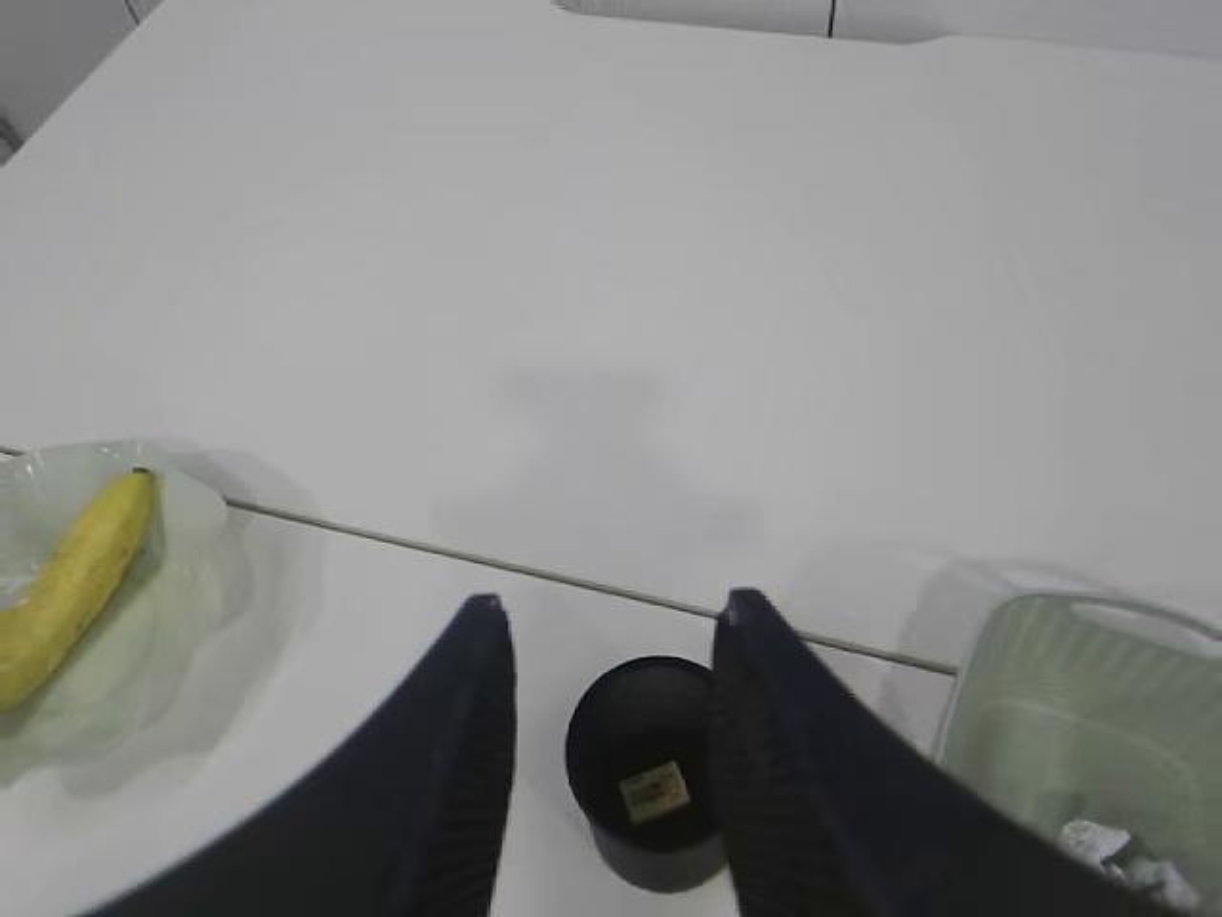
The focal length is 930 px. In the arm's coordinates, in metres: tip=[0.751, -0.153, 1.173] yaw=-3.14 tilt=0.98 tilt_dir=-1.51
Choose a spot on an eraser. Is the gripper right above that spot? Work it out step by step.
Eraser: pixel (653, 788)
Spot straight below the gripper: (668, 897)
Error right in the picture ~ -0.005 m
Error up in the picture ~ 0.049 m
Picture right, in the arm's axes = (cos(yaw), sin(yaw)) = (cos(-3.14), sin(-3.14)) = (-1.000, -0.002)
Picture up, in the arm's axes = (-sin(yaw), cos(yaw)) = (0.002, -1.000)
Move = error right * picture right + error up * picture up = -0.005 * (-1.000, -0.002) + 0.049 * (0.002, -1.000) = (0.005, -0.049) m
Target = tip + move = (0.751, -0.153) + (0.005, -0.049) = (0.756, -0.202) m
Length of the move = sqrt(0.005**2 + (-0.049)**2) = 0.049 m
Lined up (within 0.02 m)? 0.049 >= 0.02, so no
